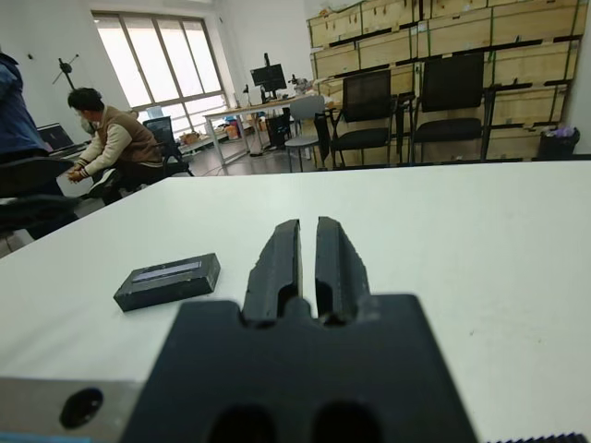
Query: What's the camera's distance to the person at (111, 147), in meters? Digits only.
Result: 2.14
Query: closest to cam between the lid at (168, 280) and the spot at pixel (317, 101)?
Result: lid at (168, 280)
Query: Distance of the spot at pixel (49, 92) from the lens, in meters? Digits only.
Result: 2.61
Query: Could you estimate how far the spot at pixel (390, 59) is from the camera, in meters? Digits only.
Result: 2.37
Query: quick q: the spot at pixel (35, 41) under 1.4 m from the cam? (yes/no)
Result: no
Query: Where along the depth axis is the spot at pixel (148, 58), counting from the camera, in meters? Digits only.
Result: 3.71
Query: Does the spot at pixel (568, 48) sit beyond the 3 m mark from the camera? (yes/no)
Result: no
